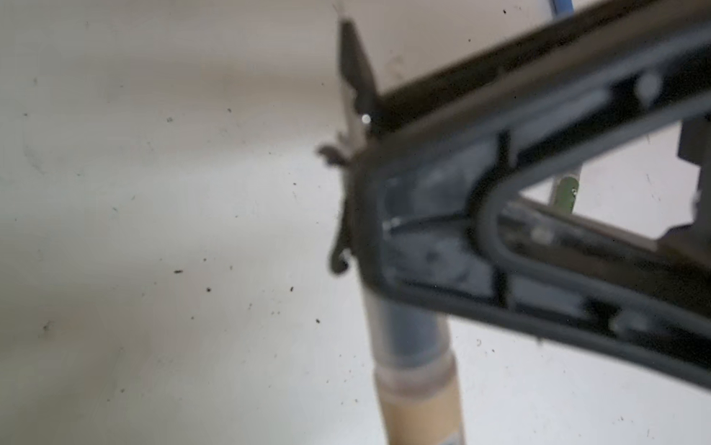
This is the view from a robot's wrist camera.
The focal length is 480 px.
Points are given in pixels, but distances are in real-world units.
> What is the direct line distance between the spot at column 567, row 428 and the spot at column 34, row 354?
21.5cm.
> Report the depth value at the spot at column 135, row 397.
15.3cm.
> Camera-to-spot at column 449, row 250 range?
5.2cm.
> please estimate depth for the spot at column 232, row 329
17.0cm.
